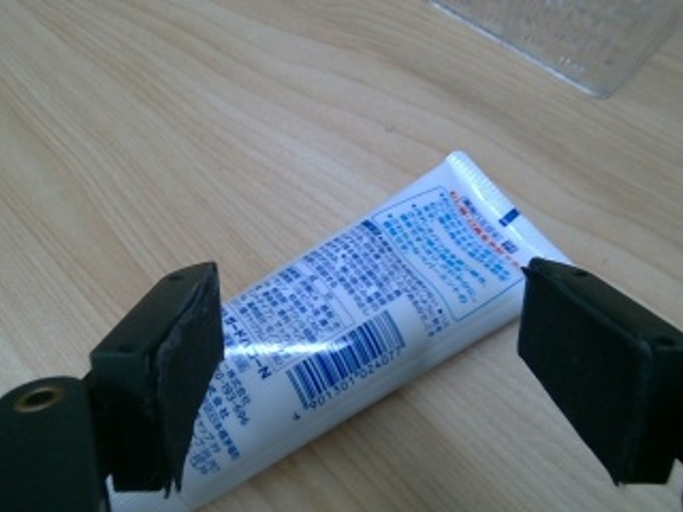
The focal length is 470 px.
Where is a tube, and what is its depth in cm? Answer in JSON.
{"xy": [385, 289], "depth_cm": 12.7}
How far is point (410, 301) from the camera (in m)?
0.127
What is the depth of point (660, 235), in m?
0.161
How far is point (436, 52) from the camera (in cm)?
20.3
